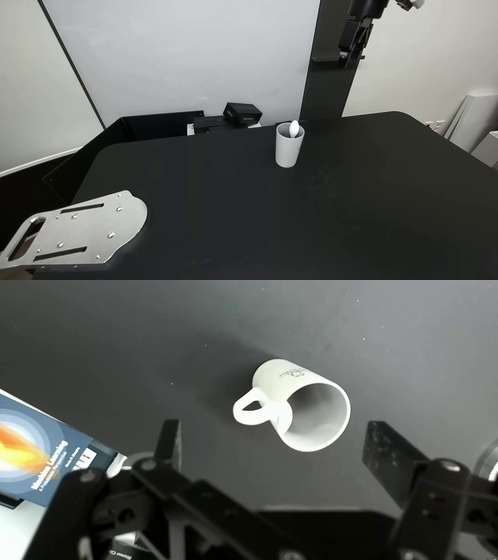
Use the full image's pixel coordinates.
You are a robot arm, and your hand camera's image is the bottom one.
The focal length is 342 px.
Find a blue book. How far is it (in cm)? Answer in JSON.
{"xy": [3, 448], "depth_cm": 69.9}
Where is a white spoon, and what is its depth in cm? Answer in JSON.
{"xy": [286, 416], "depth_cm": 36.9}
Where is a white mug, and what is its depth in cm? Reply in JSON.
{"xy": [313, 408], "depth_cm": 44.6}
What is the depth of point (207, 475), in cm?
52.7
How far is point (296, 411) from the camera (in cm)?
46.9
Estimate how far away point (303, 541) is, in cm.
8.5
